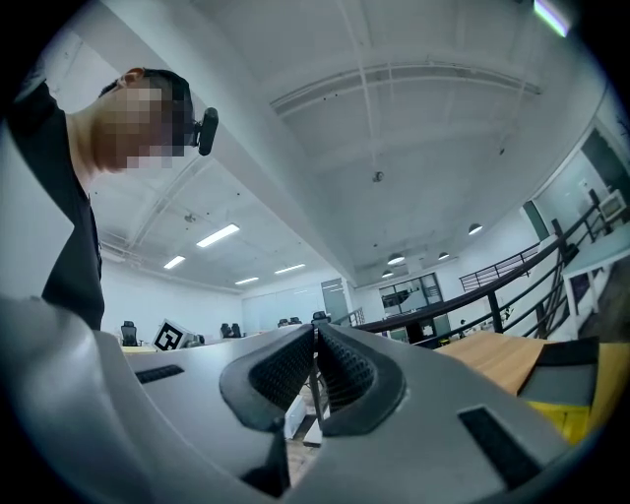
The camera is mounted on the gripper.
please estimate depth for the surface at (216, 334) -> 17.9 feet
Depth-wise, the surface at (406, 306) or the surface at (259, 133): which comes first? -> the surface at (259, 133)
Work out which of the surface at (297, 224) and the surface at (337, 303) is closer to the camera. -> the surface at (297, 224)
Estimate how far from the lens the surface at (294, 256) is. -> 20.2 feet
What's the camera depth reading for the surface at (289, 252)? -> 18.9 feet
